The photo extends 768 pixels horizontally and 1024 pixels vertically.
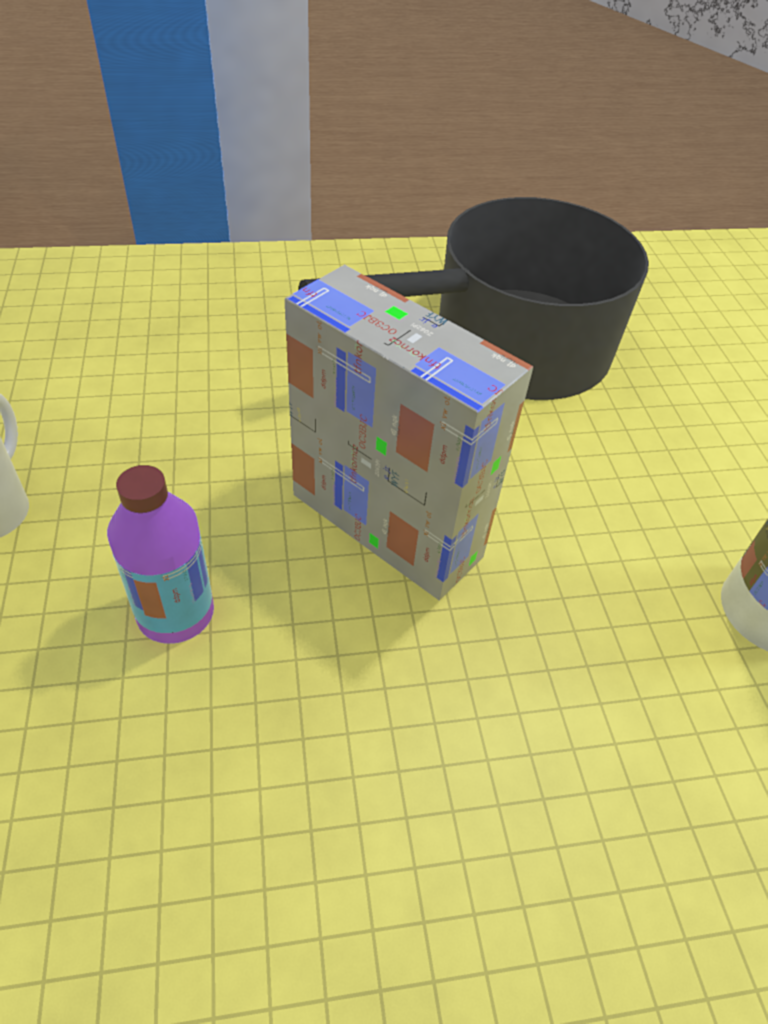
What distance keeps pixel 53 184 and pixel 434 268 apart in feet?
6.450

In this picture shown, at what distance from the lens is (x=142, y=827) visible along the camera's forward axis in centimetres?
48.9

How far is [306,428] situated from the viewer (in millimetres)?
601

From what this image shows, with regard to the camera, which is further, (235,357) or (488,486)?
(235,357)

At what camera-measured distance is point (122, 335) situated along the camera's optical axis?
31.95 inches

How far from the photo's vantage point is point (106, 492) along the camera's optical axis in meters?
0.669

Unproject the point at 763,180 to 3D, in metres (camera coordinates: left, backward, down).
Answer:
(-1.338, -2.701, -1.168)

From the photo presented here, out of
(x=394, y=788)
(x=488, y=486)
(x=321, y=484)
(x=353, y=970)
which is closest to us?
(x=353, y=970)

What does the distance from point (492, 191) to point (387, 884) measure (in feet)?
8.048

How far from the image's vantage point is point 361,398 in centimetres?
53.1

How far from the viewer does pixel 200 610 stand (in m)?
0.566

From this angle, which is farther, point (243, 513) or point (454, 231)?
point (454, 231)

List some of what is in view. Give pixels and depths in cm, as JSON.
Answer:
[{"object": "bottle", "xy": [160, 557], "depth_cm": 49.9}]

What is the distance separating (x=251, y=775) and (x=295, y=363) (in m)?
0.290

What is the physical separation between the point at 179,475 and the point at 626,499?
0.406 meters

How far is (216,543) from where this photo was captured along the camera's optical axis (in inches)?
25.19

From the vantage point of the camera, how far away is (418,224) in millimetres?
2365

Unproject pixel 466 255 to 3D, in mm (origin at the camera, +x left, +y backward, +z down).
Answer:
(-90, -839, -281)
